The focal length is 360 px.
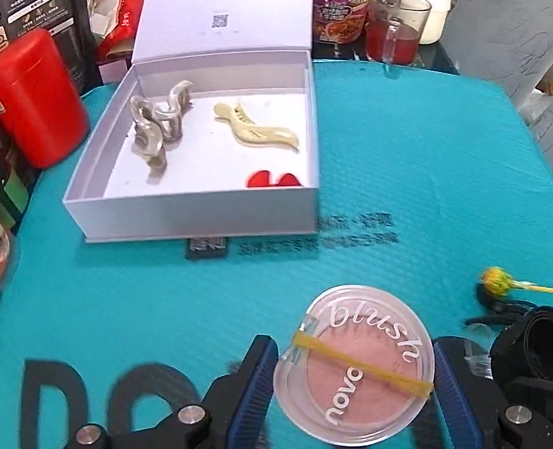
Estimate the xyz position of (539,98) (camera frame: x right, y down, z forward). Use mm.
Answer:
(1332, -706, 1456)

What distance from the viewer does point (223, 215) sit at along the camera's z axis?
29.7cm

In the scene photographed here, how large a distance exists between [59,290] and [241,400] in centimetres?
28.9

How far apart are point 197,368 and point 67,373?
122 millimetres

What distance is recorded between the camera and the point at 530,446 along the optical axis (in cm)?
5.2

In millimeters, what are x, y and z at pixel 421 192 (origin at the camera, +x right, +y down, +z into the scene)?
(142, -33, 339)

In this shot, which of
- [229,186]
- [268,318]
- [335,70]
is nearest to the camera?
[268,318]

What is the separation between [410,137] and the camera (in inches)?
15.16

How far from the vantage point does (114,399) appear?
239mm

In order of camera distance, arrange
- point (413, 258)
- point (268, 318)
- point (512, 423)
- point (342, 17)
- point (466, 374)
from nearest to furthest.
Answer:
point (512, 423) → point (466, 374) → point (268, 318) → point (413, 258) → point (342, 17)

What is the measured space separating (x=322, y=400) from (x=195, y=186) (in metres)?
0.28

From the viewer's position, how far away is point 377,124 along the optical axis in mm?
400

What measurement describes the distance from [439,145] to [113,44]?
0.45m

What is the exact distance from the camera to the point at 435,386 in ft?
0.34

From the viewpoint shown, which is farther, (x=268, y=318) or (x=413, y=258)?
(x=413, y=258)

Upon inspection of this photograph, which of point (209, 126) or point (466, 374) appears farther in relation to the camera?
point (209, 126)

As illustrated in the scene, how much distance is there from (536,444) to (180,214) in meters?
0.28

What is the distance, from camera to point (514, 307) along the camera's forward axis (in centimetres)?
24.6

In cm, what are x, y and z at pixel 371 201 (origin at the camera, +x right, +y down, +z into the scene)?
(8.9, -2.2, 33.5)

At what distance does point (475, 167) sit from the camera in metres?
0.36

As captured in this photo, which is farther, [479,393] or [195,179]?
[195,179]

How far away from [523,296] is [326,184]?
0.705 ft

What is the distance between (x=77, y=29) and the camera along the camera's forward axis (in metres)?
0.39
